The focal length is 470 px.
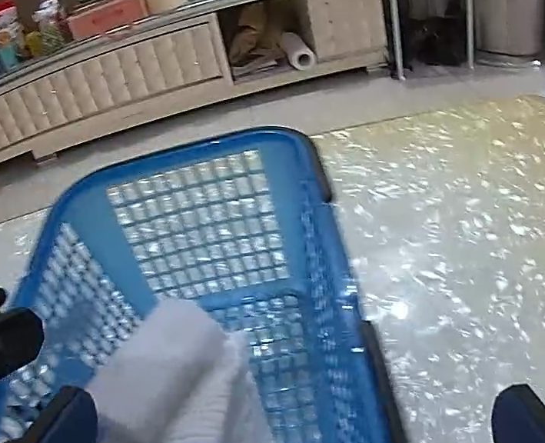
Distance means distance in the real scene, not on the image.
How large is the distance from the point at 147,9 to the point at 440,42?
3.489 ft

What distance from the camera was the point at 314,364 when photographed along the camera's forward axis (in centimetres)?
31.6

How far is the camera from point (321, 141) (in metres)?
0.537

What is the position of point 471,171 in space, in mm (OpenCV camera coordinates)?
(200, -52, 443)

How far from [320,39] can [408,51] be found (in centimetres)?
34.1

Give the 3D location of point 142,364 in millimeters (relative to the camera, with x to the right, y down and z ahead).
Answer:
(-76, 82, 257)

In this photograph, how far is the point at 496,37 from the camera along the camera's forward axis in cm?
156.2

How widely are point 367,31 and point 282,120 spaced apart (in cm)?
47.7

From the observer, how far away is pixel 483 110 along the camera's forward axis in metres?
0.530

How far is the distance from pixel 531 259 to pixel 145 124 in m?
1.579

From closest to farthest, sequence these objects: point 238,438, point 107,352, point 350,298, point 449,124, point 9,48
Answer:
point 350,298 → point 238,438 → point 107,352 → point 449,124 → point 9,48

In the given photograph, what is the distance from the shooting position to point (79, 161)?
161.3 cm

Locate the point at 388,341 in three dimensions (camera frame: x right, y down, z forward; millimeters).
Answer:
(81, 84, 316)

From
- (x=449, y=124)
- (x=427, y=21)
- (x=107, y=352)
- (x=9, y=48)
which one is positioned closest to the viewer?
(x=107, y=352)

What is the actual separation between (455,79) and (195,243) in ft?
4.924

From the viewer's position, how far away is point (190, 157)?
0.308 meters

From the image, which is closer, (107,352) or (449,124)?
(107,352)

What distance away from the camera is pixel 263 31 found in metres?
1.719

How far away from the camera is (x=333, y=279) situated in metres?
0.198

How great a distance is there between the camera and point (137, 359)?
10.25 inches

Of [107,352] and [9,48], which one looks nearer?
[107,352]

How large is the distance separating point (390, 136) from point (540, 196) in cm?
18.7

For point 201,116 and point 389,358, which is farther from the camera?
point 201,116
